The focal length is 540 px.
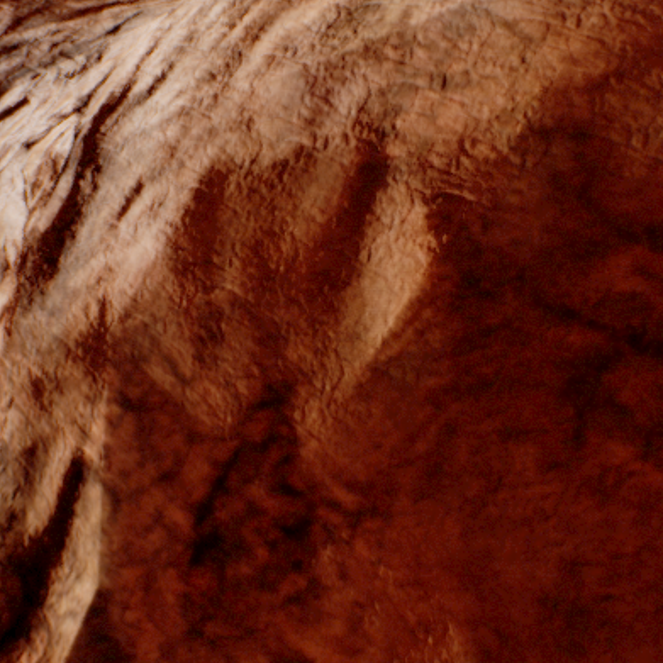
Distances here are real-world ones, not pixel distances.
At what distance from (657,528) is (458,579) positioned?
130cm

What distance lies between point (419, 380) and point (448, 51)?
2139 mm

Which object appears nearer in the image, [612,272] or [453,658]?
[612,272]

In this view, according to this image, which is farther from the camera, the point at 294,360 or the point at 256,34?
the point at 256,34

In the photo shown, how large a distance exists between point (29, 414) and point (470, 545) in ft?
13.4

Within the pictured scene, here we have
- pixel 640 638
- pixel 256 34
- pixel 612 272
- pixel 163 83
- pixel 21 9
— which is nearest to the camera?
pixel 612 272

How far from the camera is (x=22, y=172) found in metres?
5.67

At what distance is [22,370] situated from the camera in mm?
5308

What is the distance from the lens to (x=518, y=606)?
365 cm

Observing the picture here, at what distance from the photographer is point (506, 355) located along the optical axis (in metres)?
3.27

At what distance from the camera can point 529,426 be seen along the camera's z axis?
3290 millimetres

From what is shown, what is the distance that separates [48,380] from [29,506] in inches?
46.7

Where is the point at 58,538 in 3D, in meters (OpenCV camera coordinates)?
(-2.31, 1.75, 5.00)

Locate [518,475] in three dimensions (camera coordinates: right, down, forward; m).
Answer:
(1.18, 0.89, 3.40)

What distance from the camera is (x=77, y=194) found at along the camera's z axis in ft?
16.8

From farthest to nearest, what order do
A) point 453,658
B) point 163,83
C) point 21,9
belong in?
point 21,9, point 163,83, point 453,658

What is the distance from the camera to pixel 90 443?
4741 mm

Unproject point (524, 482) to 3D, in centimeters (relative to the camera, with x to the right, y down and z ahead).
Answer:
(122, 93, 340)

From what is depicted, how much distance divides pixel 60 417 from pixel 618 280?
4626 millimetres

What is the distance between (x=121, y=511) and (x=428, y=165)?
3574 mm

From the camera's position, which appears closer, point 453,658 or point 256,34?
point 453,658

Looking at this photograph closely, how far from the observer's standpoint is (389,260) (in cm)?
350

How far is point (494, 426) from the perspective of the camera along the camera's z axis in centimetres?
336
